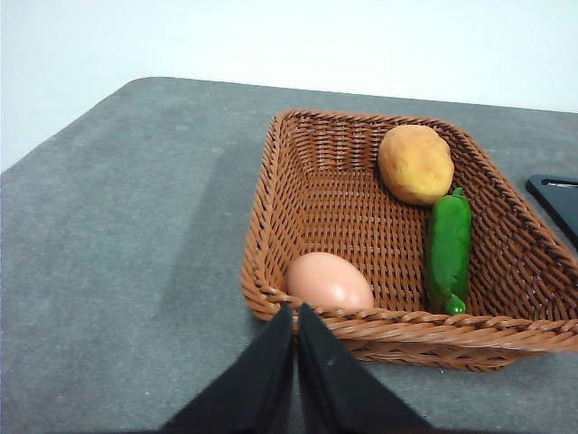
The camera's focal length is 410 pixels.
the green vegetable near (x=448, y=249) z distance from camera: 29 centimeters
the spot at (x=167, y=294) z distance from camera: 28 centimeters
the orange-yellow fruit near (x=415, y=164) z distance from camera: 35 centimeters
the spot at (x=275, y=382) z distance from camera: 9 centimeters
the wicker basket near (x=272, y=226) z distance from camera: 26 centimeters
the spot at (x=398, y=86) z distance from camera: 69 centimeters
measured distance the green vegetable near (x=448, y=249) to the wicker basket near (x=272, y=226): 13 centimeters
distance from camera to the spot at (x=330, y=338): 10 centimeters
